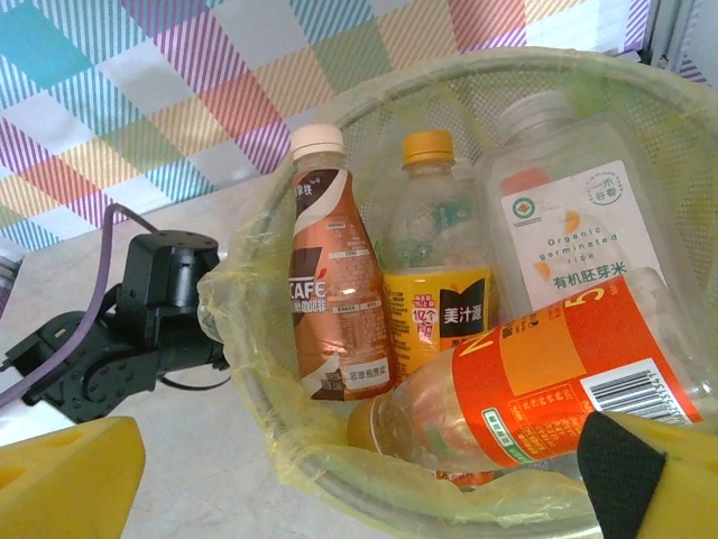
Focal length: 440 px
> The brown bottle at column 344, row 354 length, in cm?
16.1
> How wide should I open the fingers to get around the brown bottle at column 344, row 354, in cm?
5.0
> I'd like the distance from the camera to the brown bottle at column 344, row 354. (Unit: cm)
24.4
